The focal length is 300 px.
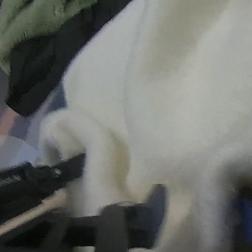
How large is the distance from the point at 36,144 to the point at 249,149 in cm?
50.2

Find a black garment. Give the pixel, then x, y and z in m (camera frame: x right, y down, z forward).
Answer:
(42, 70), at (-0.183, -0.114, 0.631)

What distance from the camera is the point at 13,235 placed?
0.272ft

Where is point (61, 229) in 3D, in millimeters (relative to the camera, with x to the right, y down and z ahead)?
(-20, 29, 83)

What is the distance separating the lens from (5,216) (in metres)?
0.227

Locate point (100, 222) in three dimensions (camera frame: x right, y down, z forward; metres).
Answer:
(-0.008, 0.028, 0.087)

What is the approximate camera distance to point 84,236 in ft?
0.283

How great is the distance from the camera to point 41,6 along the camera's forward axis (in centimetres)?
65.3

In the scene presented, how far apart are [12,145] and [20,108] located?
0.298 ft

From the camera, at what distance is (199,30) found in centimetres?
19.8

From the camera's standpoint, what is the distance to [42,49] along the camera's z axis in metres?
0.656

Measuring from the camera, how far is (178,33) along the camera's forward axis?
19.8cm

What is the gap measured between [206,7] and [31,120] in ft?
1.751

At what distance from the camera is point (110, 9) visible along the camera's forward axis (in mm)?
594
